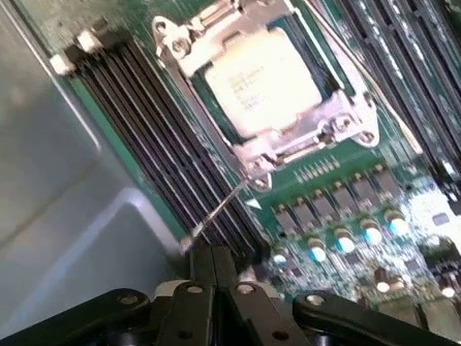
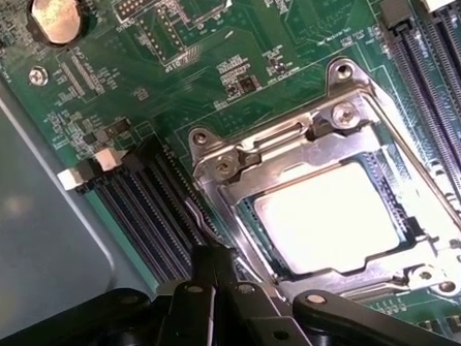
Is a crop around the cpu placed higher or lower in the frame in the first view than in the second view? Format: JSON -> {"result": "higher"}
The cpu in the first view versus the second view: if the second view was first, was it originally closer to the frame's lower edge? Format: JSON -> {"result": "yes"}
